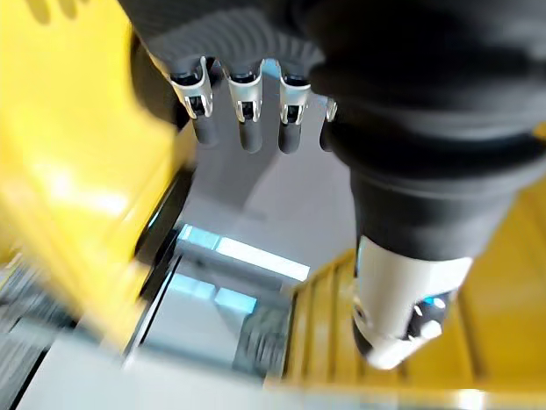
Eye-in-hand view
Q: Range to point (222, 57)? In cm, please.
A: 8.4 cm.
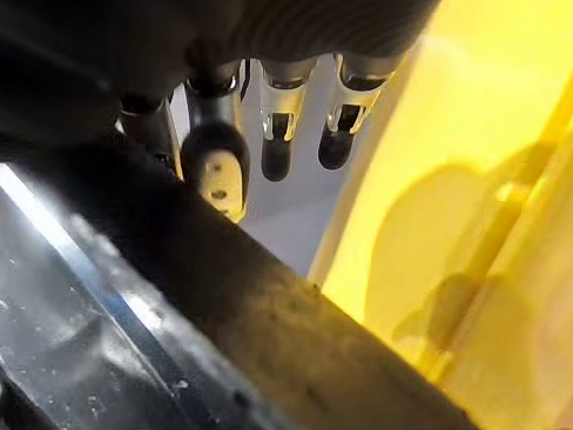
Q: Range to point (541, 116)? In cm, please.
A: 10.9 cm.
